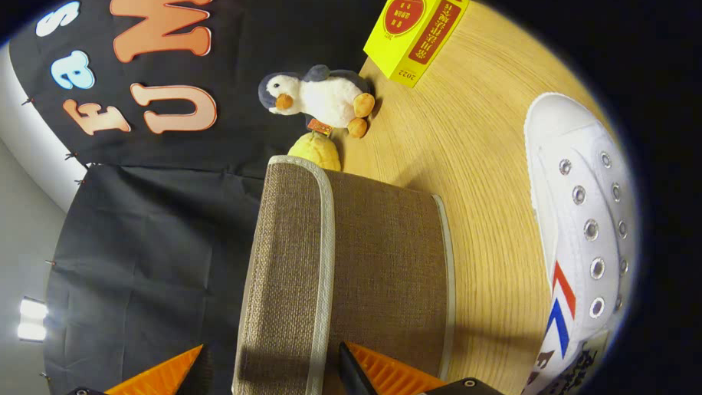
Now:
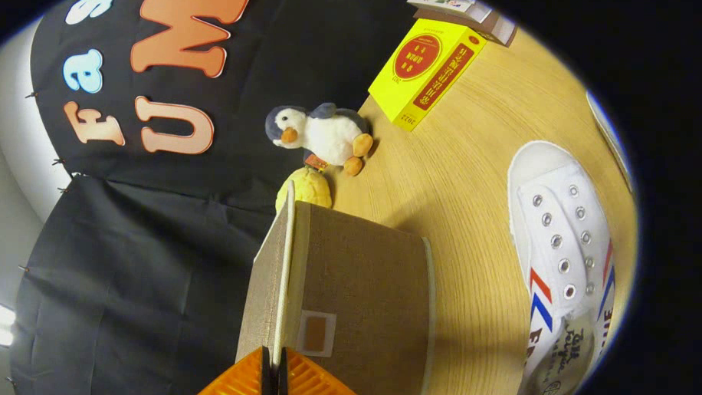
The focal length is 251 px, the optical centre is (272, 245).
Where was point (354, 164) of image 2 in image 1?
[358, 125]
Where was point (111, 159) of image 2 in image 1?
[121, 146]
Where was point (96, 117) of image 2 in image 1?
[97, 109]
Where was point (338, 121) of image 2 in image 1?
[334, 83]
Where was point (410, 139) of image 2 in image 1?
[412, 95]
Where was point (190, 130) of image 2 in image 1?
[192, 107]
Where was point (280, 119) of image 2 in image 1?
[272, 86]
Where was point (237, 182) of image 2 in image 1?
[250, 153]
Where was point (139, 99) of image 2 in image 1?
[134, 86]
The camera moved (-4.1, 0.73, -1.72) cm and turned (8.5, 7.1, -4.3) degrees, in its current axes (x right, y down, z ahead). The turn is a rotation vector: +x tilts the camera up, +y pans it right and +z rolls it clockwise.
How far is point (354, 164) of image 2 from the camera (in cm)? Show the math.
Match in image 1: (358, 125)
Lens distortion: too large to triangulate
Depth by eye ≈ 44.2 cm
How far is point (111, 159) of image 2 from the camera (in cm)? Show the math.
Match in image 1: (121, 146)
Lens distortion: too large to triangulate
Depth by eye ≈ 96.3 cm
